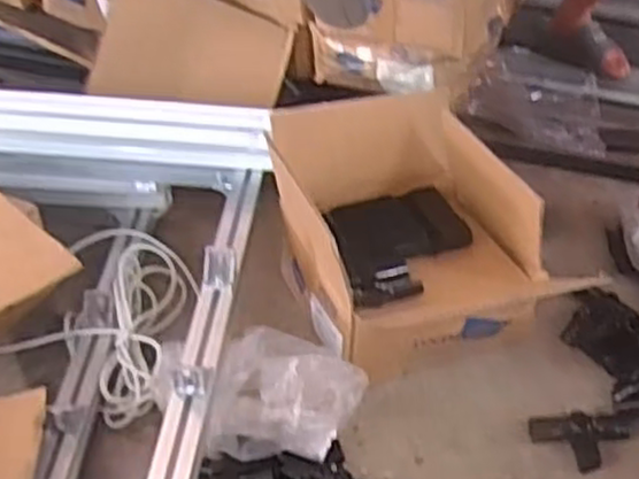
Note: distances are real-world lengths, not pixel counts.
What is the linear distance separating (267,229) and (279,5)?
46.3cm

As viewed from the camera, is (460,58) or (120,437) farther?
(460,58)

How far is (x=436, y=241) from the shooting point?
1249 millimetres

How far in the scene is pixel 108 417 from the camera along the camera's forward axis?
1.087 meters

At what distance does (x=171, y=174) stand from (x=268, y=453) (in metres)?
0.547

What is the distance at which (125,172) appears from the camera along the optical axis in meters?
1.370

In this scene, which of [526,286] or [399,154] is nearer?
[526,286]

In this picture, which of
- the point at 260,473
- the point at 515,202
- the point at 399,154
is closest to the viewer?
the point at 260,473

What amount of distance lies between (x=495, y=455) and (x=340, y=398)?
220 mm

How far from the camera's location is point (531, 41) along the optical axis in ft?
6.545

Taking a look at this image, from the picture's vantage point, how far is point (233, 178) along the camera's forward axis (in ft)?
4.341

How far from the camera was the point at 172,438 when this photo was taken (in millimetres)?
885

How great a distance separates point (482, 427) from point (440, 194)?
43.6 centimetres

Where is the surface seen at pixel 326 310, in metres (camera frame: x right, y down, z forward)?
(0.012, 0.097, 1.124)

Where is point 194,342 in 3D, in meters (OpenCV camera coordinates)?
(-0.144, 0.124, 1.003)

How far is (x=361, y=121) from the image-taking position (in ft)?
4.309

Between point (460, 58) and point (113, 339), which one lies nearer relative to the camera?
point (113, 339)

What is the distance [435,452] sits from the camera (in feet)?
3.403

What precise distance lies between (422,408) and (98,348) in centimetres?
44.0

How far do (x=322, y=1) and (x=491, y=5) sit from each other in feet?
1.593

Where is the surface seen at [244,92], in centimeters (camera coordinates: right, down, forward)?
(-13.2, -26.9, 156.9)

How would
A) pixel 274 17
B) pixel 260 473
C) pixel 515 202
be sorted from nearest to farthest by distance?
pixel 260 473
pixel 515 202
pixel 274 17

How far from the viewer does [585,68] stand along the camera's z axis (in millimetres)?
1815
